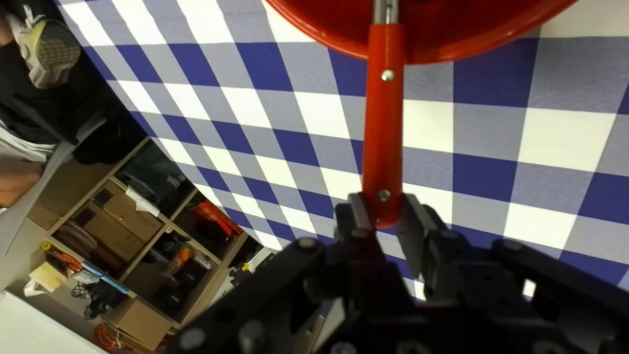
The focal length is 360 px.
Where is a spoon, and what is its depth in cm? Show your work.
Location: (383, 123)
Opposite edges: (365, 113), (402, 114)
Span in pixels = √((402 - 365)² + (114 - 113)²) = 37 px
Actual span ≈ 1.6 cm
Distance = focal length × actual span / span in pixels = 360 × 1.6 / 37 = 15.6 cm
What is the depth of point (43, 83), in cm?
104.8
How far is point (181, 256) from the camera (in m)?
1.84
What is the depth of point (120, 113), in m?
1.79
